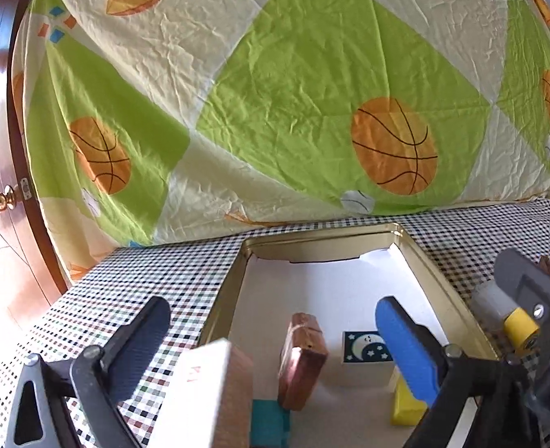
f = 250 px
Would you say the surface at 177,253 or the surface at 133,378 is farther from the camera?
the surface at 177,253
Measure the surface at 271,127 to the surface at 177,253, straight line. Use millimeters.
268 mm
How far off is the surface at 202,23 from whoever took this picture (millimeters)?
282 mm
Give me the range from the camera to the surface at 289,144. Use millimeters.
361 mm
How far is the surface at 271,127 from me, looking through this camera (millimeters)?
352 mm
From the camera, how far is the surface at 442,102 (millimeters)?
309 mm
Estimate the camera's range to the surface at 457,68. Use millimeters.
281 mm
